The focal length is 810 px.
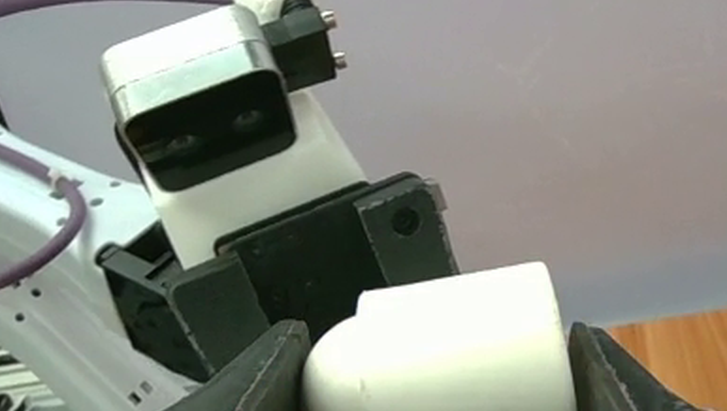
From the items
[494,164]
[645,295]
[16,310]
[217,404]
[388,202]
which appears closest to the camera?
[217,404]

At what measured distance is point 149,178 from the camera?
22.7 centimetres

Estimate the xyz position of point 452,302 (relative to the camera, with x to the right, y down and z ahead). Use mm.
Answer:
(14, 15, 124)

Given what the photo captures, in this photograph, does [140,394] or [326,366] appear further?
[140,394]

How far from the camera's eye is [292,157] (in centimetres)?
23.5

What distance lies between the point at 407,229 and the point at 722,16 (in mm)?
533

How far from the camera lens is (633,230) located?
2.474 feet

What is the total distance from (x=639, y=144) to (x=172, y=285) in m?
0.582

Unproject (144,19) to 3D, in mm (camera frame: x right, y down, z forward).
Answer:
(-182, -155, 708)

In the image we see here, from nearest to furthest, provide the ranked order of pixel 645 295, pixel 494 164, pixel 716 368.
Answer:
pixel 716 368 → pixel 494 164 → pixel 645 295

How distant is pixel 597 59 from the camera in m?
0.676

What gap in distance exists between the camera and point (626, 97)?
2.263ft

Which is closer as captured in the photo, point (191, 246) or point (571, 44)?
point (191, 246)

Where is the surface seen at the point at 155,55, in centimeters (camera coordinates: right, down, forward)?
(-5.1, -3.7, 20.8)

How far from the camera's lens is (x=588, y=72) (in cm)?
68.3

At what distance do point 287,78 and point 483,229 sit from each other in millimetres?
568

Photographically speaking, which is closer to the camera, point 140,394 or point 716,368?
point 140,394

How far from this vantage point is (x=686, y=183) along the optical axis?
0.722m

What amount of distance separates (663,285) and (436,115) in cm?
28.8

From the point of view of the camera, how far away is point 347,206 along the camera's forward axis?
0.227 meters

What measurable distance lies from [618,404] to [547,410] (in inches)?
0.72

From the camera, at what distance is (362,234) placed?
22.9cm

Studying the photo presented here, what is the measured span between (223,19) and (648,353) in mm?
602
